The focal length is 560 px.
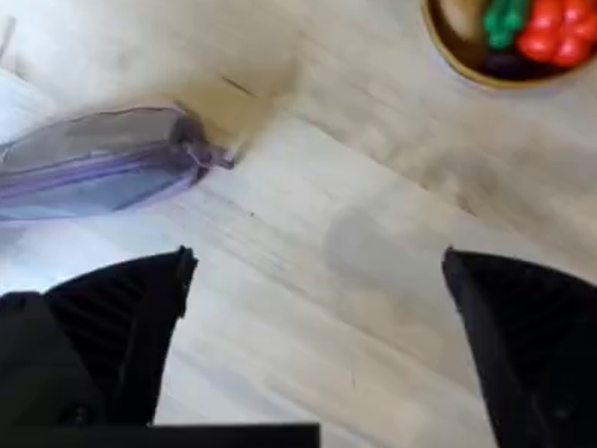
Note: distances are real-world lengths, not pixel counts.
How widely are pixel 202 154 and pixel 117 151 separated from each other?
76 millimetres

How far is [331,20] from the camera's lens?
472 mm

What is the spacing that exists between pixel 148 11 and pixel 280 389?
14.17 inches

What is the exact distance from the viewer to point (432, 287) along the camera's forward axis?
48.0cm

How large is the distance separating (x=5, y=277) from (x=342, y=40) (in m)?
0.388

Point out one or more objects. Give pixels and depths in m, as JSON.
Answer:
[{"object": "bag", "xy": [72, 163], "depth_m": 0.437}]

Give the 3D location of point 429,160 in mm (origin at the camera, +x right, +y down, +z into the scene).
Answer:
(111, -54, 470)

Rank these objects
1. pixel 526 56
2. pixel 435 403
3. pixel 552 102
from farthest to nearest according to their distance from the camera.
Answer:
pixel 435 403
pixel 552 102
pixel 526 56

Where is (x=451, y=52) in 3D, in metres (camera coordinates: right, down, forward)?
(0.104, -0.116, 0.372)

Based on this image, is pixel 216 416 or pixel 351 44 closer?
pixel 351 44

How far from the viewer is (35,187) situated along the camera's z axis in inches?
17.07

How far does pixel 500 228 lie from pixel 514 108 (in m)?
0.101

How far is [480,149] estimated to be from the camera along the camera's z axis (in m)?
0.463

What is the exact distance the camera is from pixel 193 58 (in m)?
0.493

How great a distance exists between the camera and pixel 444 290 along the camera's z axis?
479 millimetres

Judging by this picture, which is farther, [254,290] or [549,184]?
[254,290]

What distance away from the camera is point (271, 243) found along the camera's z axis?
49.9 centimetres

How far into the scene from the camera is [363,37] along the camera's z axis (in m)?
0.469
